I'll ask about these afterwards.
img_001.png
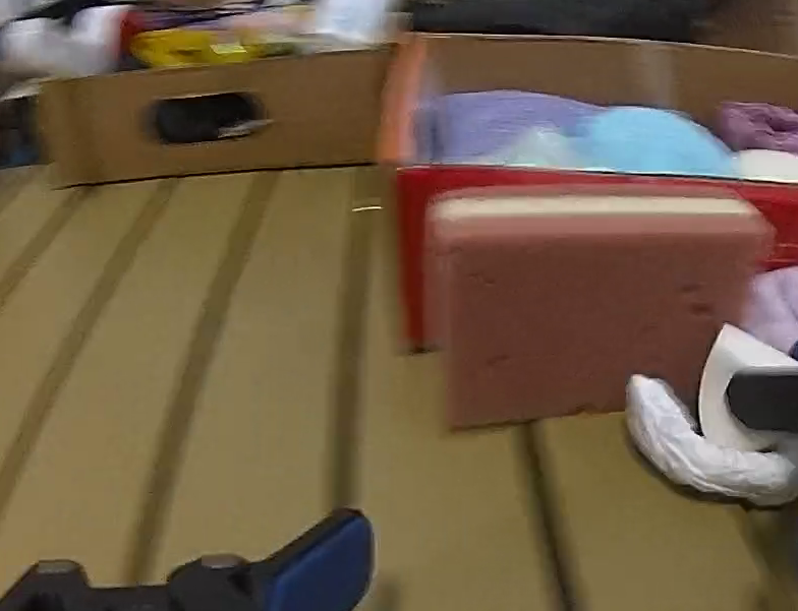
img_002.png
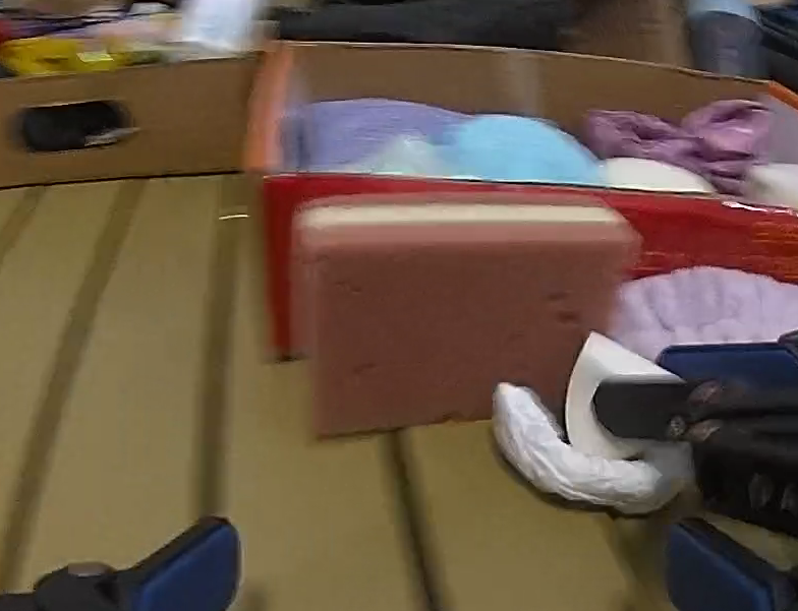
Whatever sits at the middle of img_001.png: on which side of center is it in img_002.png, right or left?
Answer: left
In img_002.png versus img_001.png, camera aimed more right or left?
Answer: right
